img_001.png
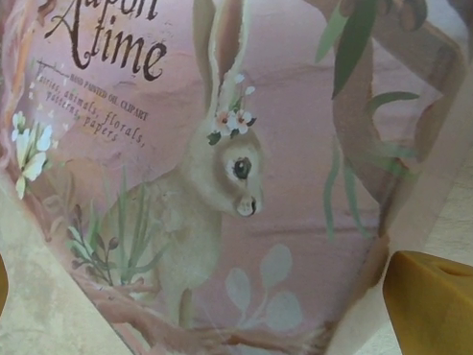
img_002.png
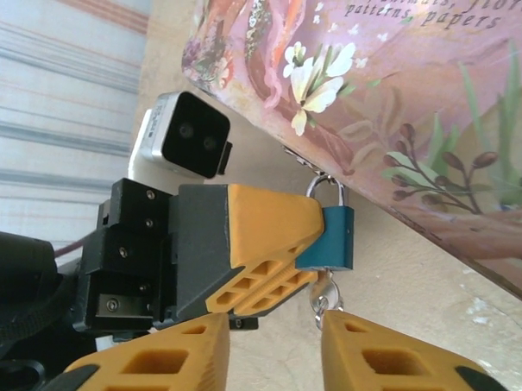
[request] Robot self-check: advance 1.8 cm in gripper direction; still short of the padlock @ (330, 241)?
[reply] yes
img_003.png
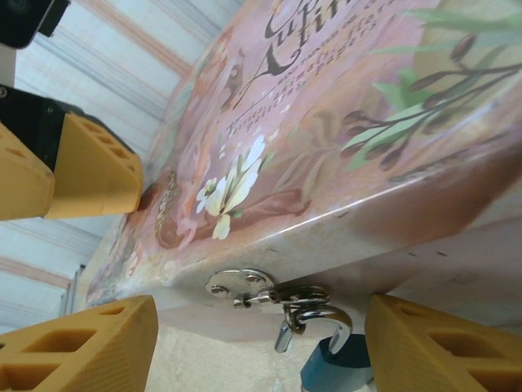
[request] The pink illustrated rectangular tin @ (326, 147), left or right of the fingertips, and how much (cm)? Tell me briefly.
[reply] It comes to 1.4 cm right.
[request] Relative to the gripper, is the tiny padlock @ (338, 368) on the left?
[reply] no
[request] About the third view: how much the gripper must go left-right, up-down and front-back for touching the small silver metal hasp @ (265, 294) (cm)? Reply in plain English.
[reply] To get to the small silver metal hasp @ (265, 294): 0.1 cm right, 0.8 cm up and 0.2 cm back.
